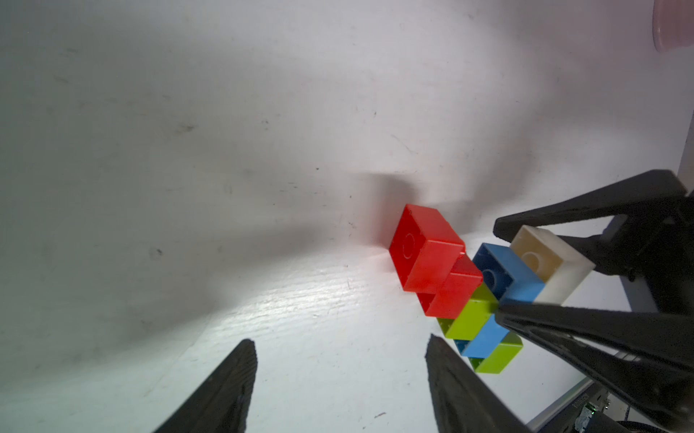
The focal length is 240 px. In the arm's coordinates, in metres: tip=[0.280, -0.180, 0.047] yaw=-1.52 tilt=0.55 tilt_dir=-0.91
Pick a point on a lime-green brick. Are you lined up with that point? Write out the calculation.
Lime-green brick: pixel (463, 328)
Where the gripper would land: (311, 304)
Gap right in the image ~ 0.072 m
Gap up in the image ~ -0.014 m
Image right, in the arm's axes = (cos(yaw), sin(yaw)) = (cos(-1.52), sin(-1.52)) = (0.051, -0.999)
Image up, in the arm's axes = (-sin(yaw), cos(yaw)) = (0.999, 0.051)
Move = gap right * image right + gap up * image up = 0.072 * (0.051, -0.999) + (-0.014) * (0.999, 0.051) = (-0.010, -0.073) m
Goal = tip + move = (0.280, -0.180) + (-0.010, -0.073) = (0.270, -0.253) m
Length of the move = sqrt((-0.010)**2 + (-0.073)**2) = 0.074 m
Lined up (within 0.02 m)? 0.074 >= 0.02, so no
